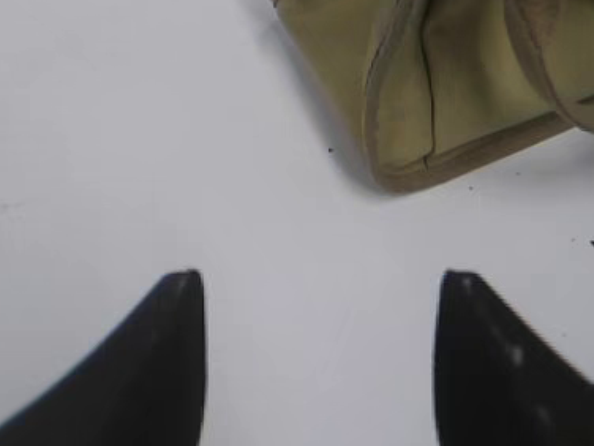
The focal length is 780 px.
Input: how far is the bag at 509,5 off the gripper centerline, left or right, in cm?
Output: Around 7.7cm to the right.
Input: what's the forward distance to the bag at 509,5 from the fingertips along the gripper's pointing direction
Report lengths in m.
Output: Roughly 0.203m.
